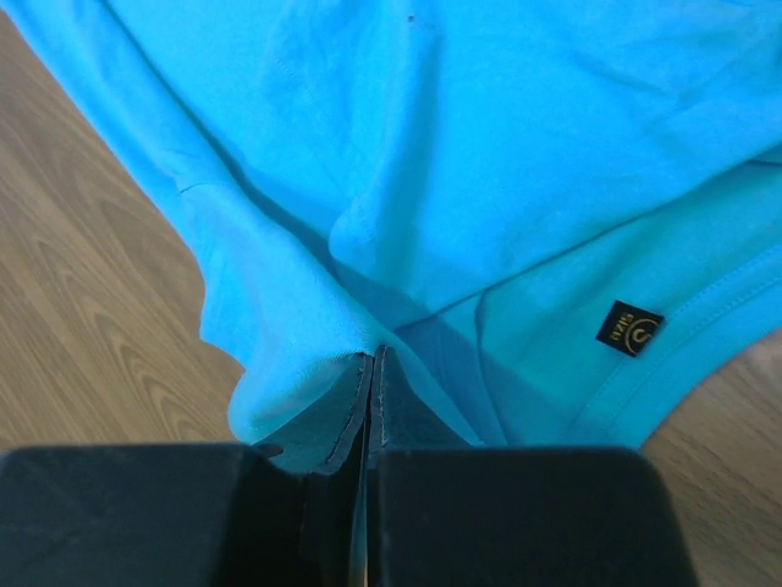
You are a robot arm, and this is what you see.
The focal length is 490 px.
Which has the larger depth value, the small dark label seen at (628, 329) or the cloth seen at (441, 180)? The cloth
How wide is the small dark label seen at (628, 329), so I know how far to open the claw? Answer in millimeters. Around 15 millimeters
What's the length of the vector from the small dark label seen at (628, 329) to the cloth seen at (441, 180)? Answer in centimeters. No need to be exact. Around 9 centimeters
